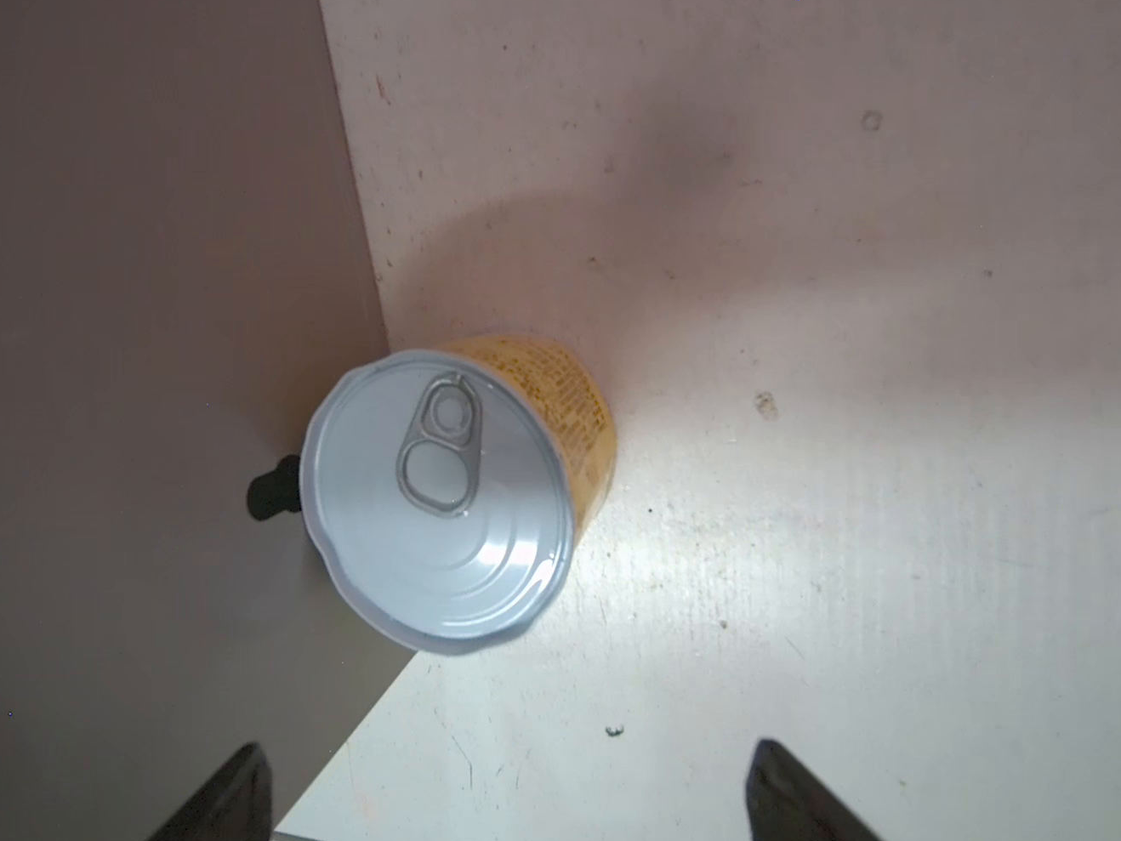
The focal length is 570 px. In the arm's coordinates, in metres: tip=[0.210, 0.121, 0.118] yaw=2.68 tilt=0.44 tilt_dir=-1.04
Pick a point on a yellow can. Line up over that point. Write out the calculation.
Yellow can: pixel (435, 506)
Where the gripper would land: (610, 534)
Gap right in the image ≈ -0.034 m
Gap up in the image ≈ 0.024 m
Image right, in the arm's axes = (cos(yaw), sin(yaw)) = (cos(2.68), sin(2.68)) = (-0.895, 0.445)
Image up, in the arm's axes = (-sin(yaw), cos(yaw)) = (-0.445, -0.895)
Move = gap right × image right + gap up × image up = -0.034 × (-0.895, 0.445) + 0.024 × (-0.445, -0.895) = (0.020, -0.037) m
New position = tip + move = (0.210, 0.121) + (0.020, -0.037) = (0.230, 0.084) m
Distance to move = √(0.020² + (-0.037)²) = 0.042 m
Lined up before moving (within 0.02 m)? 0.042 ≥ 0.02, so no
